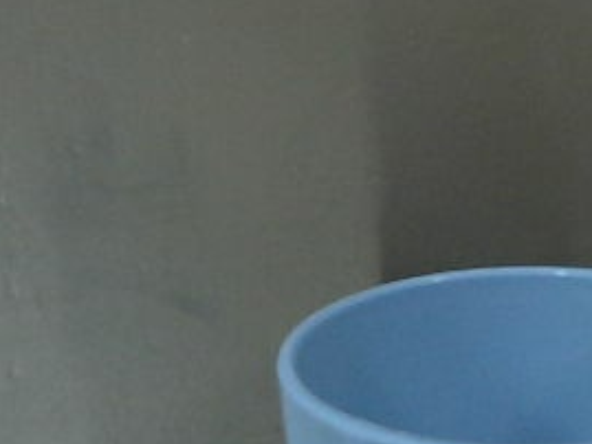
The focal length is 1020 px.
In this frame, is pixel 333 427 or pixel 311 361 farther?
pixel 311 361

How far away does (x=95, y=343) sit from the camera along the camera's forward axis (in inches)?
8.00

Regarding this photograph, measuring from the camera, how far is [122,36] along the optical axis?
19.4 centimetres

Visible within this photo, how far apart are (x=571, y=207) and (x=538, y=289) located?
0.018 metres

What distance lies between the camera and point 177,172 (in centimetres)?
19.8

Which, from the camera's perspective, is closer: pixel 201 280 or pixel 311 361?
pixel 311 361

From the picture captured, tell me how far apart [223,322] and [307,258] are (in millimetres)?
20

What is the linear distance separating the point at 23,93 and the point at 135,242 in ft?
0.114

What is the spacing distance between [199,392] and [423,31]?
3.23 inches

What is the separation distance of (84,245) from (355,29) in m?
0.065

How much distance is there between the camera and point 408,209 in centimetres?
19.7

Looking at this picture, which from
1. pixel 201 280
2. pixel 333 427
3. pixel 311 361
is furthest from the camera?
pixel 201 280

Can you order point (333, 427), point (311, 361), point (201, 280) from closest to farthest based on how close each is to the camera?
point (333, 427) < point (311, 361) < point (201, 280)

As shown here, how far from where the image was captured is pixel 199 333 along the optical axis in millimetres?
202

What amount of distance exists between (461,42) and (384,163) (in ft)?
0.091

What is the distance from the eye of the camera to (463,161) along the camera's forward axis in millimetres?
196

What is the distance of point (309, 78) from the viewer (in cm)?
19.4

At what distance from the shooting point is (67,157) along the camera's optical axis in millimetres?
198

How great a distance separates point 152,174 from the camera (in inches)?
7.79

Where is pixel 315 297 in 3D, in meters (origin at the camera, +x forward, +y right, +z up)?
(0.201, 0.004, -0.015)

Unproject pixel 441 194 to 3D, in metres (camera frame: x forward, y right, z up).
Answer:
(0.197, 0.028, 0.005)

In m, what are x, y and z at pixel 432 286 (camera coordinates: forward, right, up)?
(0.193, 0.026, -0.012)
